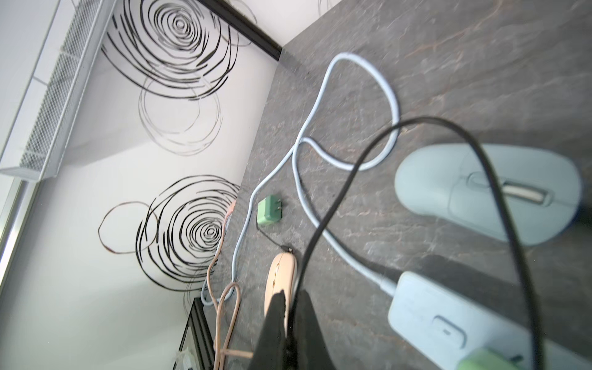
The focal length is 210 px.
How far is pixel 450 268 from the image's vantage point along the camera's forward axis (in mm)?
165

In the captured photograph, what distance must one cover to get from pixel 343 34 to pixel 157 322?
769 millimetres

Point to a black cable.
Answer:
(416, 119)

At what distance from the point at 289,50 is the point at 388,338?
1.918ft

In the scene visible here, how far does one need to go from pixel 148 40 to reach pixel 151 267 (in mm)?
517

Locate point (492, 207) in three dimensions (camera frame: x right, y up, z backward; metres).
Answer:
(0.130, -0.014, -0.133)

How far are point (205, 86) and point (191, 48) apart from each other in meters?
0.088

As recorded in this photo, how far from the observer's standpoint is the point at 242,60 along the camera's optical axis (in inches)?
23.51

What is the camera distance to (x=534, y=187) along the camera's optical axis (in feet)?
0.406

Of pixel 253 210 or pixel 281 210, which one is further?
pixel 253 210

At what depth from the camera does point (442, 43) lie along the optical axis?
21.9 centimetres

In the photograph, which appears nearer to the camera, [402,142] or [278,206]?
[402,142]

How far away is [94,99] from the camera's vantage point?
17.49 inches

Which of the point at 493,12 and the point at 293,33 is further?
the point at 293,33

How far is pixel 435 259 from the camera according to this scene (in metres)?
0.175

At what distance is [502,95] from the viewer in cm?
16.8

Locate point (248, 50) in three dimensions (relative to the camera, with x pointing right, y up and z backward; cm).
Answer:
(-12.1, 36.1, -60.2)

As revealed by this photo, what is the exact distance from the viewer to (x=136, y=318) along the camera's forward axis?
530 mm
